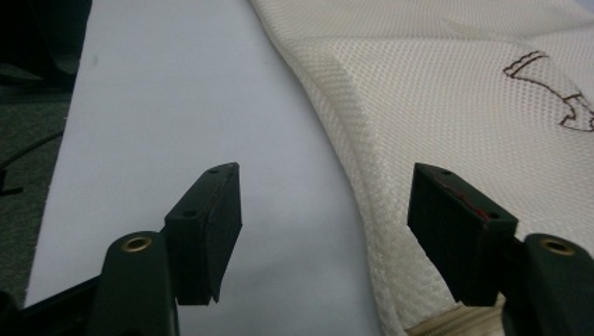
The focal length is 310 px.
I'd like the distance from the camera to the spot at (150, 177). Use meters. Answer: About 0.144 m.
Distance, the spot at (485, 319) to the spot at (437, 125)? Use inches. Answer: About 4.8 in.
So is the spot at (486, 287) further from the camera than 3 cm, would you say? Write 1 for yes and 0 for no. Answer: 1
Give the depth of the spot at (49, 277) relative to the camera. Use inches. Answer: About 4.4 in.
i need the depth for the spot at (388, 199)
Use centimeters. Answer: About 15.0 cm.
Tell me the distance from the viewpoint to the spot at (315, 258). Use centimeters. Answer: About 12.7 cm.
